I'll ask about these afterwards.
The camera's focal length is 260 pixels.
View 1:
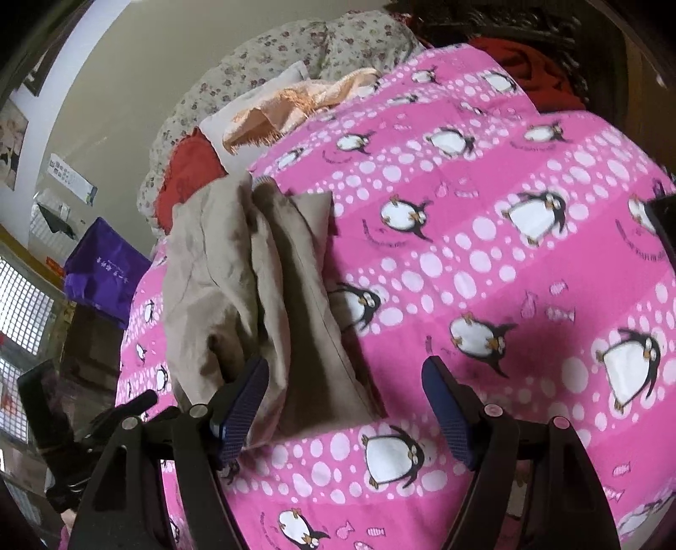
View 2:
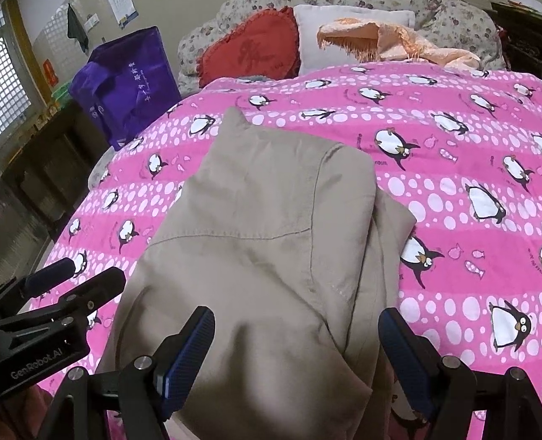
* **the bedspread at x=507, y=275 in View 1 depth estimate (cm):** 16.5
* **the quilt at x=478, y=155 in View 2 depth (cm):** 23.7
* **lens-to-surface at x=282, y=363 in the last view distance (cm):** 11.4
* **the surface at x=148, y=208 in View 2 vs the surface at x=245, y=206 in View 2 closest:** surface at x=245, y=206 in View 2
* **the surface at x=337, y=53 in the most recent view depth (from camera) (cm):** 62.9
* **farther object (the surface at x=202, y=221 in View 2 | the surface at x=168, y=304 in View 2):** surface at x=202, y=221 in View 2
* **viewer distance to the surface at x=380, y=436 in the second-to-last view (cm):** 17.3
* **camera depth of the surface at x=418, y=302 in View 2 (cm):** 17.9
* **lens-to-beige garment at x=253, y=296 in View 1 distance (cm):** 17.8
